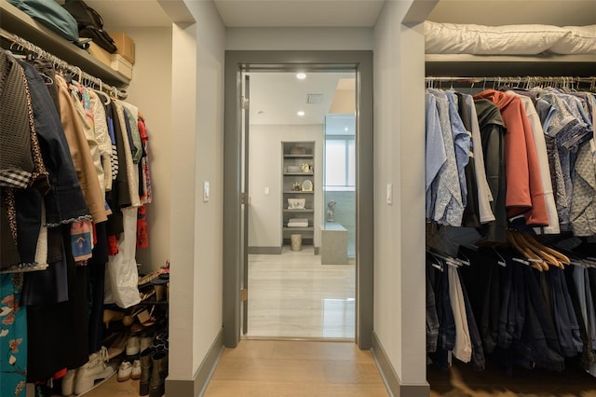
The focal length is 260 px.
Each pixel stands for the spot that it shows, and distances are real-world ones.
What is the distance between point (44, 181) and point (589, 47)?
9.78 ft

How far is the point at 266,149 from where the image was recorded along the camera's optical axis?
16.4 ft

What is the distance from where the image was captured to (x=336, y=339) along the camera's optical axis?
204cm

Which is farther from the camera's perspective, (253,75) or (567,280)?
(253,75)

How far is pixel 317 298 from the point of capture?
2.85 meters

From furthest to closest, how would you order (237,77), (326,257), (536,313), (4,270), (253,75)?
1. (326,257)
2. (253,75)
3. (237,77)
4. (536,313)
5. (4,270)

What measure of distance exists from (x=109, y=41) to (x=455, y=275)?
105 inches

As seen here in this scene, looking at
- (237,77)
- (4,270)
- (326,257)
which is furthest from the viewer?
(326,257)

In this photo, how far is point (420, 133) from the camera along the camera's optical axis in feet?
4.47

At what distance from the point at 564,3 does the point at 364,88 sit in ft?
4.50

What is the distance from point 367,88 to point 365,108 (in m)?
0.16

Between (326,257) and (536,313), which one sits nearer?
(536,313)

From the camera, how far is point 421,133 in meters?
1.36

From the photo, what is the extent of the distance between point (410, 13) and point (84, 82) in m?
1.99

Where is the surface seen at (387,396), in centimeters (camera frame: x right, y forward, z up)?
(52, 147, -114)

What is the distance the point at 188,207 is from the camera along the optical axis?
140 cm

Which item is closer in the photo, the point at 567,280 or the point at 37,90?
the point at 37,90

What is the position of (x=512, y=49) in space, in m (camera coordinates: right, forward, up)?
(1.30, 1.55, 0.90)

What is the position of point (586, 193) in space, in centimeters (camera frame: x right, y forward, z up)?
(149, 133, 3)

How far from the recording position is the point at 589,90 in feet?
5.41

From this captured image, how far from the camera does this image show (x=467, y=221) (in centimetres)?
131

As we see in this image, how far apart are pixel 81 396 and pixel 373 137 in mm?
2432

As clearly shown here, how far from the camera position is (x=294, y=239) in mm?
5145
